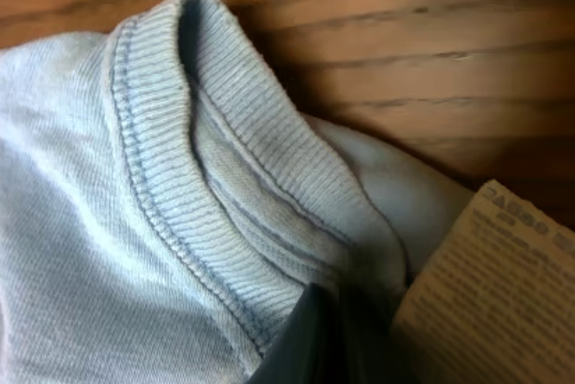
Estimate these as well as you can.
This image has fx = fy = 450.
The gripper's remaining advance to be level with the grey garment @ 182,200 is 1.2 cm.
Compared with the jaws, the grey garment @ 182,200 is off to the left.
